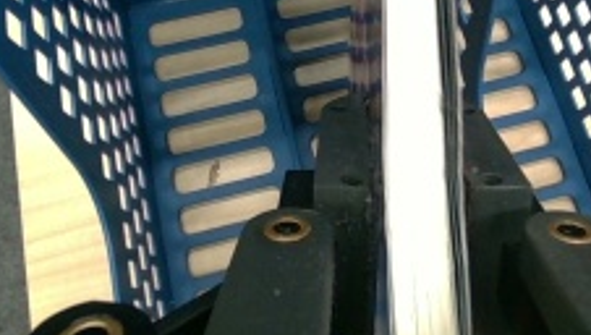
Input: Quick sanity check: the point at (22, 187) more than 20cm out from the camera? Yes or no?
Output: yes
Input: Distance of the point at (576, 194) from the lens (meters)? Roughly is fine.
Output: The camera is 0.32m from the point at (576, 194).
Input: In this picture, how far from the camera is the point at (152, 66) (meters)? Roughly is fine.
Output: It's roughly 0.36m from the lens.
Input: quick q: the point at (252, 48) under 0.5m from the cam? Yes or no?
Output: yes
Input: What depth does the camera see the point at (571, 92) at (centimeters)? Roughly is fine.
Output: I'd estimate 31cm.
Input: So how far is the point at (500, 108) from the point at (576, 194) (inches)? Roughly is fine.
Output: roughly 3in
